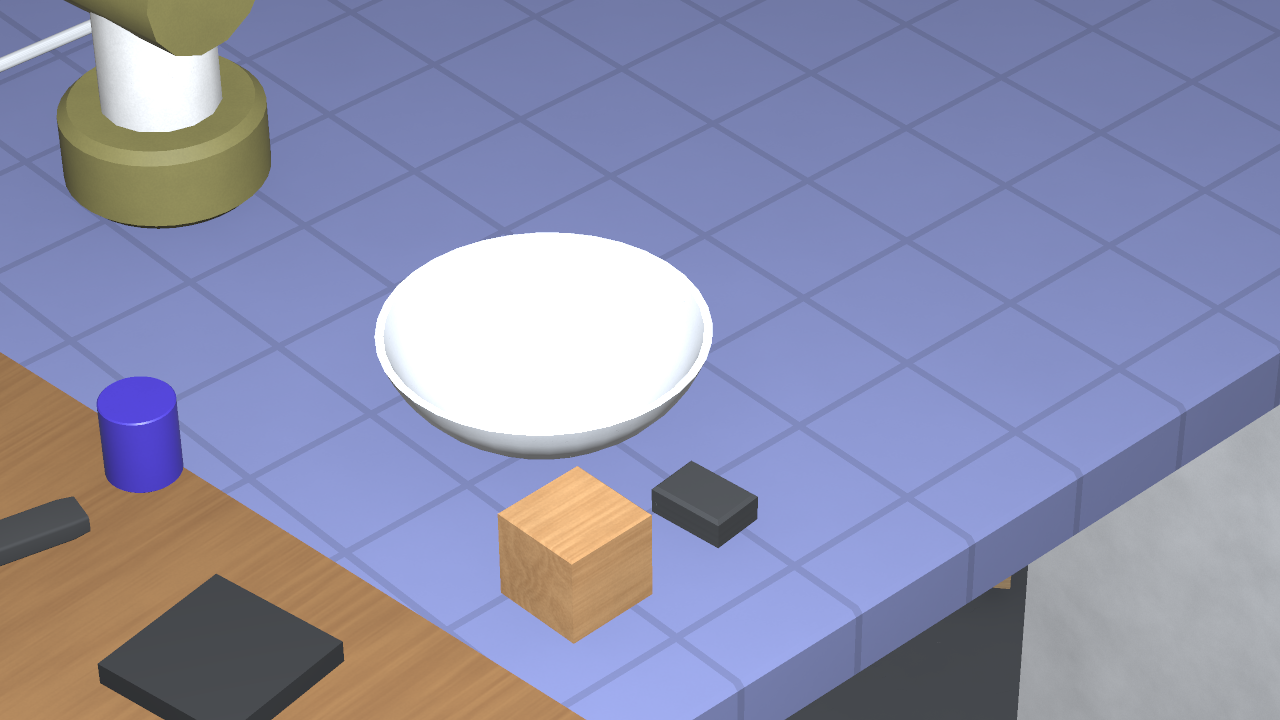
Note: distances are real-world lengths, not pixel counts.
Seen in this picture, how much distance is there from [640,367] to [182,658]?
0.213m

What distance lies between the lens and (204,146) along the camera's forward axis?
1.383 metres

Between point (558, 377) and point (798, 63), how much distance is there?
229mm

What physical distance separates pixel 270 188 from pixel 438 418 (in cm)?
19.8

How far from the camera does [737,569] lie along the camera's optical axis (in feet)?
4.071

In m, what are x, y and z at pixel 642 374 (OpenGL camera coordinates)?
(0.001, -0.005, -1.315)

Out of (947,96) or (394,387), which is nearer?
(394,387)

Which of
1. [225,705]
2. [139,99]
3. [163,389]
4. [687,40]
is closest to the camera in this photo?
[225,705]

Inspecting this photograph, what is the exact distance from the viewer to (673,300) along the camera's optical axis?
131.8 centimetres

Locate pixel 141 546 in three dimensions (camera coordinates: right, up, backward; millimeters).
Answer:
(-168, -63, -1252)

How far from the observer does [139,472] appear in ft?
4.162

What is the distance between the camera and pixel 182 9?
4.416 ft

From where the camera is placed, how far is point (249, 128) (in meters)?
1.395

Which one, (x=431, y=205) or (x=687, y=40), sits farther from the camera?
(x=687, y=40)

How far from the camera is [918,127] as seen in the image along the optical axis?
1.450m

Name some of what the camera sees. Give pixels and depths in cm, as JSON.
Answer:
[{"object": "cylinder", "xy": [140, 434], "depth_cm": 125.9}, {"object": "block", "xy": [704, 504], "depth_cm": 124.9}]

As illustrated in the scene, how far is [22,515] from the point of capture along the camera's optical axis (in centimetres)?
125.4

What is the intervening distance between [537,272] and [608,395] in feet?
0.192
